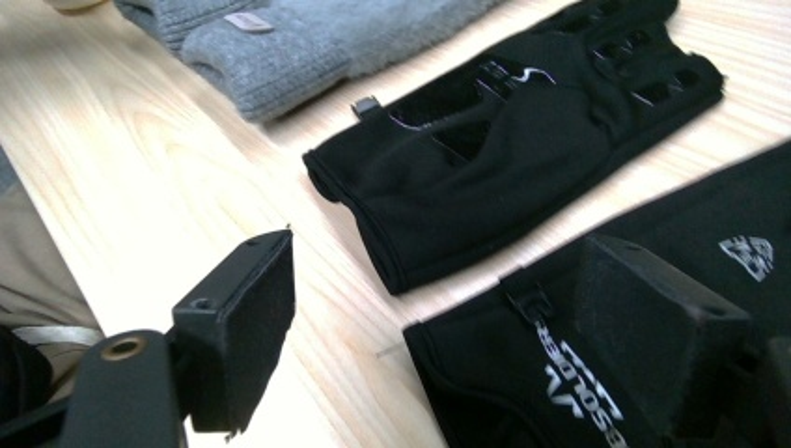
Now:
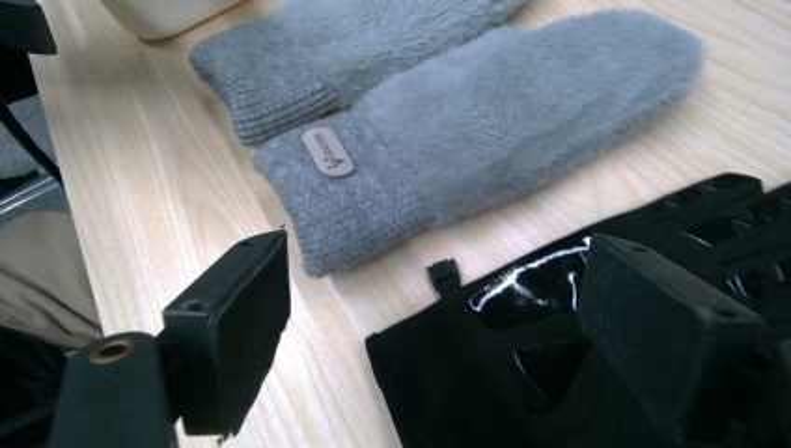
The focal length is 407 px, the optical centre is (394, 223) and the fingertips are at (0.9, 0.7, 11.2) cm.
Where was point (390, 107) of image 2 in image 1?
out of view
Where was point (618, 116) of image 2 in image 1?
out of view
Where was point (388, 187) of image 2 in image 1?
[305, 35]
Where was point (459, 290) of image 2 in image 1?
[379, 109]
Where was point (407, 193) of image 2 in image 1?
[322, 38]
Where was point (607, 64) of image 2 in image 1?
out of view
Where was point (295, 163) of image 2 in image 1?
[219, 28]
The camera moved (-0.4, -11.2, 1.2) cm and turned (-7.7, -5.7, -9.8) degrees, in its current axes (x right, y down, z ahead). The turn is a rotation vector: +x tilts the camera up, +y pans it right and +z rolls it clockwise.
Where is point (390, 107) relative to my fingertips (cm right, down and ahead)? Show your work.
Match in image 1: out of view, so can't triangulate
Estimated depth ≈ 20.6 cm
Right of the camera = (x − centre x) × depth ÷ focal length = (390 − 394) × 20.6 ÷ 407 = -0.2 cm
Down from the camera = (y − centre y) × depth ÷ focal length = (107 − 223) × 20.6 ÷ 407 = -5.9 cm
From the fingertips = (right, down, depth) − fingertips = (-0.2, -5.9, 20.6) − (0.9, 0.7, 11.2) = (-1.1, -6.6, 9.4) cm
Would closing now pinch that exact spot? no
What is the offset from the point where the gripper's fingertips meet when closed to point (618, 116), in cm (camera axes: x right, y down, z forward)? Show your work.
Match in image 1: out of view, so can't triangulate
Estimated depth ≈ 19.2 cm
Right of the camera = (x − centre x) × depth ÷ focal length = (618 − 394) × 19.2 ÷ 407 = 10.6 cm
Down from the camera = (y − centre y) × depth ÷ focal length = (116 − 223) × 19.2 ÷ 407 = -5.0 cm
From the fingertips = (right, down, depth) − fingertips = (10.6, -5.0, 19.2) − (0.9, 0.7, 11.2) = (9.7, -5.7, 8.0) cm
Would closing now pinch that exact spot? no
